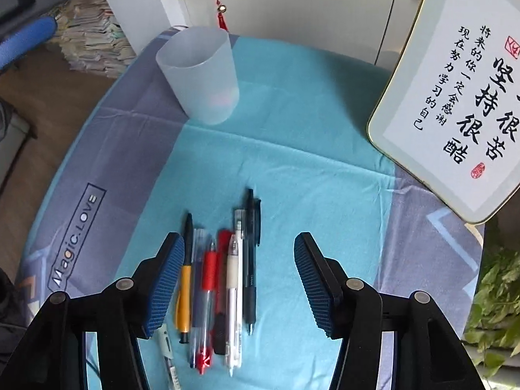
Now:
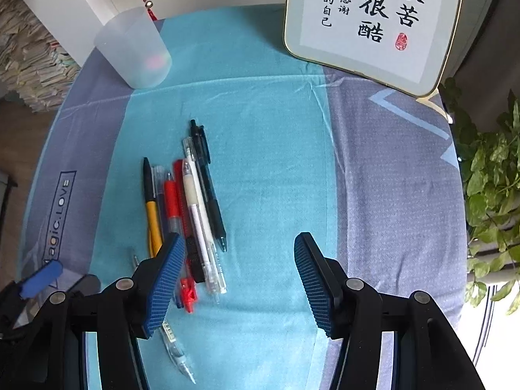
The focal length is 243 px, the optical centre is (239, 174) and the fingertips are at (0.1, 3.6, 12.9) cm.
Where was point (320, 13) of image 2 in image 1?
[416, 113]
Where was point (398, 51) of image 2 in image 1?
[471, 178]
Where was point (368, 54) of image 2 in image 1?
[444, 171]
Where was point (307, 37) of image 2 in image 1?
[393, 132]
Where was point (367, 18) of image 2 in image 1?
[458, 136]
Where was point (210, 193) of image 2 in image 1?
[251, 278]
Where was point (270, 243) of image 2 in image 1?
[293, 337]
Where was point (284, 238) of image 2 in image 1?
[307, 335]
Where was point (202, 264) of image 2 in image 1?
[226, 342]
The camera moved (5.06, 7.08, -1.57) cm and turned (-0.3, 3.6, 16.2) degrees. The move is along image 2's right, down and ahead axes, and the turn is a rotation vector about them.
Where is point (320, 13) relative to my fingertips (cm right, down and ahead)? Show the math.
Match in image 1: (416, 113)
Lens distortion: too large to triangulate
Depth by eye ≈ 21.3 cm
Right of the camera ≈ 9.0 cm
Down from the camera ≈ -17.7 cm
From the fingertips = (right, down, depth) - fingertips = (9.0, -17.7, 21.3) - (0.1, 3.6, 12.9) = (8.9, -21.3, 8.4) cm
Between the fingers? no
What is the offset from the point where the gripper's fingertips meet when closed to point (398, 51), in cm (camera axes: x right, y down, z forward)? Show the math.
Match in image 1: (471, 178)
Lens distortion: too large to triangulate
Depth by eye ≈ 19.6 cm
Right of the camera ≈ 17.3 cm
Down from the camera ≈ -13.3 cm
From the fingertips = (right, down, depth) - fingertips = (17.3, -13.3, 19.6) - (0.1, 3.6, 12.9) = (17.2, -16.9, 6.7) cm
Between the fingers? no
